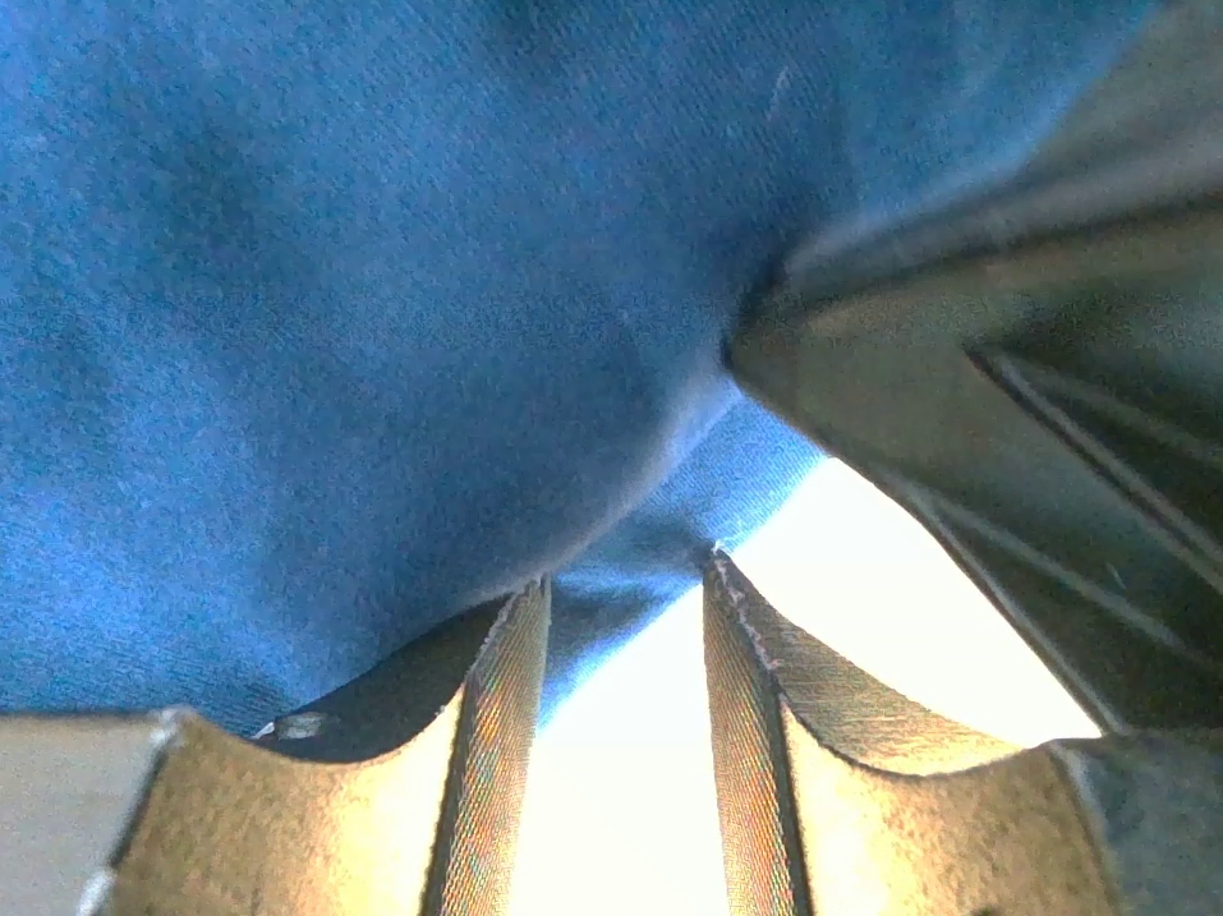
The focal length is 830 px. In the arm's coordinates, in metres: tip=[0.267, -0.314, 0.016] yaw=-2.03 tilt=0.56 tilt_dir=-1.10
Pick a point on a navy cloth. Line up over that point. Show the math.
Navy cloth: pixel (281, 268)
Going straight down, the gripper lands at: (620, 569)
Offset right in the image ≈ -0.048 m
Offset up in the image ≈ 0.062 m
Image right, in the arm's axes = (cos(yaw), sin(yaw)) = (cos(-2.03), sin(-2.03)) = (-0.443, -0.896)
Image up, in the arm's axes = (-sin(yaw), cos(yaw)) = (0.896, -0.443)
Move = offset right · image right + offset up · image up = -0.048 · (-0.443, -0.896) + 0.062 · (0.896, -0.443) = (0.077, 0.016) m
Target = tip + move = (0.267, -0.314) + (0.077, 0.016) = (0.344, -0.298) m
Distance to move = √(0.077² + 0.016²) = 0.079 m
Already lined up (within 0.02 m)? 0.079 ≥ 0.02, so no
